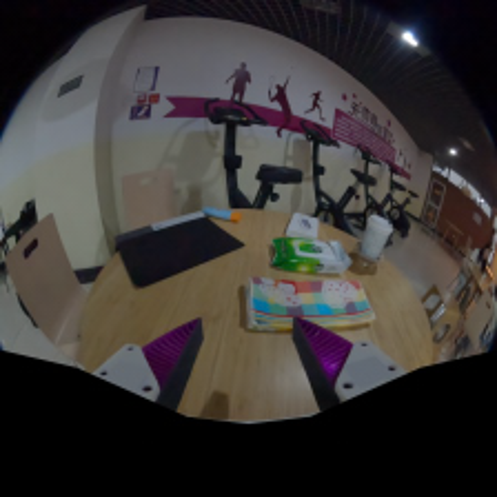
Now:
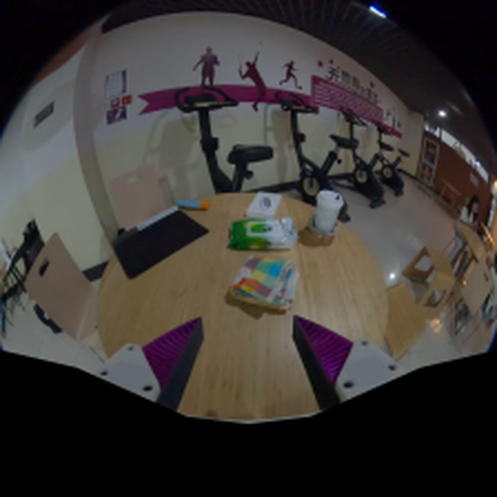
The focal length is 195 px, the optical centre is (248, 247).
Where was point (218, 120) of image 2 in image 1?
[242, 140]
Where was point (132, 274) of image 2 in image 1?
[140, 282]
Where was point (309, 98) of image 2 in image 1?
[330, 131]
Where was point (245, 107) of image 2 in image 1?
[269, 131]
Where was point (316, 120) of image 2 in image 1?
[333, 155]
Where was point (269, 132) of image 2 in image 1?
[289, 161]
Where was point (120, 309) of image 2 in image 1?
[119, 327]
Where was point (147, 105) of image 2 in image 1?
[173, 109]
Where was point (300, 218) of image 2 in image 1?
[341, 244]
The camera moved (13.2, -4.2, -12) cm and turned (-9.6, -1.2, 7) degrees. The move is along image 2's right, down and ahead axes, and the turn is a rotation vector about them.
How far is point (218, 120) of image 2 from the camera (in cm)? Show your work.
Match in image 1: (242, 140)
Lens distortion: too large to triangulate
Estimated depth ≈ 175.6 cm
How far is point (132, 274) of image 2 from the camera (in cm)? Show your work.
Match in image 1: (140, 282)
Lens distortion: too large to triangulate
Estimated depth ≈ 51.1 cm
